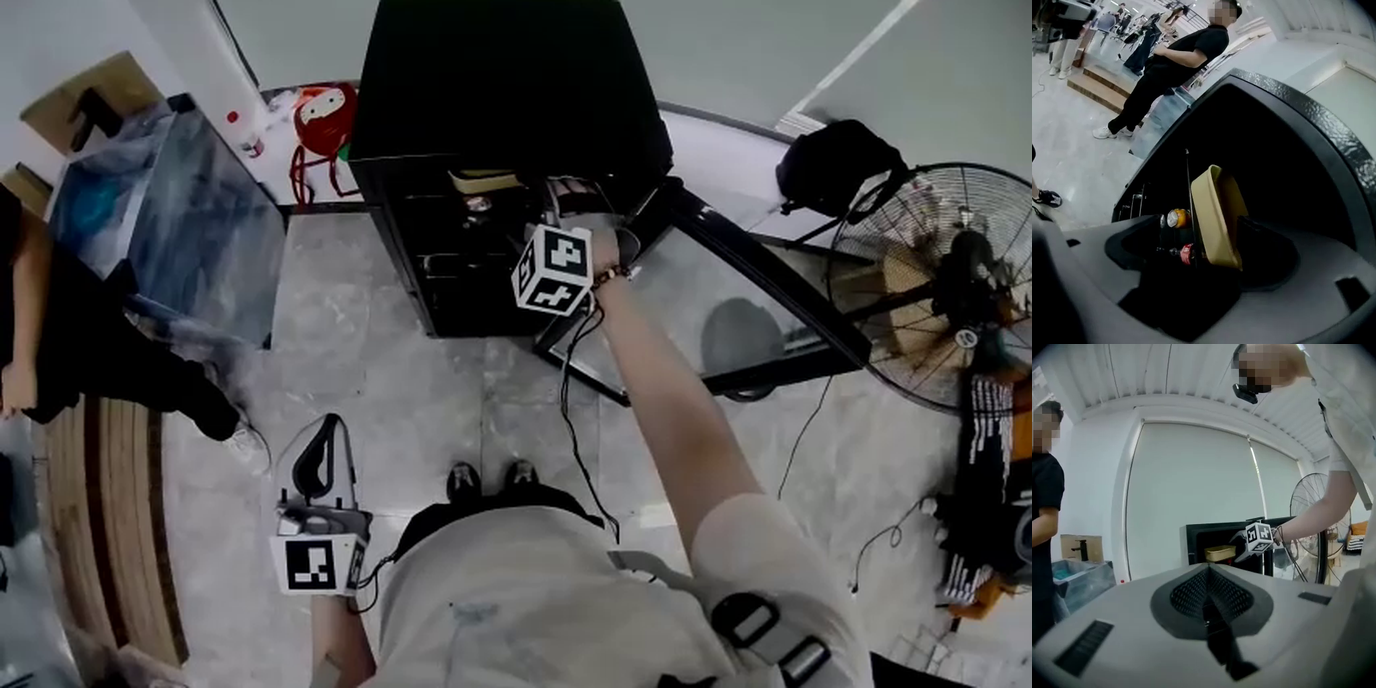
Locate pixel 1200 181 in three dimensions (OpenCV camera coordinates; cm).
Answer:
(-0.6, 1.5, 15.3)

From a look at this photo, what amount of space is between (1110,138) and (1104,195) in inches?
24.17

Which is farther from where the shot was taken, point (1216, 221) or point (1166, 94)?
point (1166, 94)

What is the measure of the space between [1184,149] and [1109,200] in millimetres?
859

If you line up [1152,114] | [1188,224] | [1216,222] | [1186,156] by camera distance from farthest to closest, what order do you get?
[1152,114] → [1188,224] → [1186,156] → [1216,222]

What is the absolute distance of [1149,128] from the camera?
76.1cm

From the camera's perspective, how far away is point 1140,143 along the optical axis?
862 mm

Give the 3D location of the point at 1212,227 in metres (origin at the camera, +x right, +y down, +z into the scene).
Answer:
(0.011, 0.070, 0.120)

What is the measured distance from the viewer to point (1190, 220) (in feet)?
0.94

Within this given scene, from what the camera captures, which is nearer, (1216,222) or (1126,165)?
(1216,222)

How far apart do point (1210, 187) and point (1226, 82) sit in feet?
0.53

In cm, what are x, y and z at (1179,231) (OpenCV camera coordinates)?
(-8.4, 21.0, 32.2)

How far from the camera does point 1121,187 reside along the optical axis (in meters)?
0.73

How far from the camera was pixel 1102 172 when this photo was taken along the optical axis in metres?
0.64

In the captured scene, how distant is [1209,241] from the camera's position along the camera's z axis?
0.385 feet

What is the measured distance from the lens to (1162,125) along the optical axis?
0.76 meters

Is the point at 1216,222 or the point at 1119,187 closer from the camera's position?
the point at 1216,222

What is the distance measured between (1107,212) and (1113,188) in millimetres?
210

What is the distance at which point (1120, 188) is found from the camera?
71.9 cm

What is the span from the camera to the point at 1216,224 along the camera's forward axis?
4.62 inches

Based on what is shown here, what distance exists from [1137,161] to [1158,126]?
479 millimetres

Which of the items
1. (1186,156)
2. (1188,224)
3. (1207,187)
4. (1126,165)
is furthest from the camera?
(1126,165)

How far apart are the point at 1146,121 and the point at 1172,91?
0.32 m
